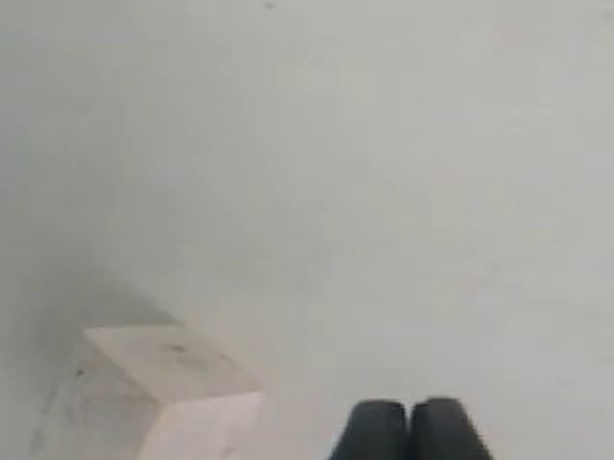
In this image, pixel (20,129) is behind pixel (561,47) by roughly 0.143 meters.
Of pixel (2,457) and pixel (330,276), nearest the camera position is pixel (330,276).
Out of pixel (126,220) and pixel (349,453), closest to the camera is pixel (349,453).
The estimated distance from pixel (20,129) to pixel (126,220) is 0.071 meters.
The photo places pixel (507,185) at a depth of 0.228 meters.
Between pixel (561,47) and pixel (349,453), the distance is 0.148 meters.
